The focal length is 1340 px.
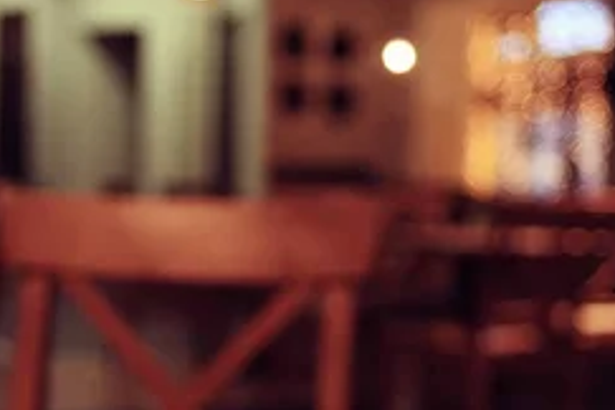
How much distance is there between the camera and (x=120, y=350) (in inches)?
61.2

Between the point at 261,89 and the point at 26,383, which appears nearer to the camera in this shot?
the point at 26,383

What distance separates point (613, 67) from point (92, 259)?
7.67 meters

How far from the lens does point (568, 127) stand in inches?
467

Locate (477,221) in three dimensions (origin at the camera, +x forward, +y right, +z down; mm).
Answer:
(6356, 802, 79)

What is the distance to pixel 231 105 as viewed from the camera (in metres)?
11.4

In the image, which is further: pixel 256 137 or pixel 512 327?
pixel 256 137

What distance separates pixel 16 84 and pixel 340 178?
3.46 metres

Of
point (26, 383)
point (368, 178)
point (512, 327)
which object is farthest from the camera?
point (368, 178)

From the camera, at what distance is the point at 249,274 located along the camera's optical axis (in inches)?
63.5

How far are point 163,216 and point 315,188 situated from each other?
9.07 meters

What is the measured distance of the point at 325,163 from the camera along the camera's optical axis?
1174cm

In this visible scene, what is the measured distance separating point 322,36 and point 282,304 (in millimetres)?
10235

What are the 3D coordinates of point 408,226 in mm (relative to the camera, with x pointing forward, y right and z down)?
(5478, 413, 89)

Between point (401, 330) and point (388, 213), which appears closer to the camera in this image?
point (388, 213)

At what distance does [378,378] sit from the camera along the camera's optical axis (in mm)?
5057

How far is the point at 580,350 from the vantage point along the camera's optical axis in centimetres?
485

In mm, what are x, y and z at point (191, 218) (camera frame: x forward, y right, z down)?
(1630, -141, 17)

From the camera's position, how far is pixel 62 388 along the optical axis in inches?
221

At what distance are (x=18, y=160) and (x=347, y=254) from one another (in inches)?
453

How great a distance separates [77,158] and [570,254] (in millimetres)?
8601

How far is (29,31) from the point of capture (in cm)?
1239

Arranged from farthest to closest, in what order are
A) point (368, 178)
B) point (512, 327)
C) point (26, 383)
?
point (368, 178), point (512, 327), point (26, 383)
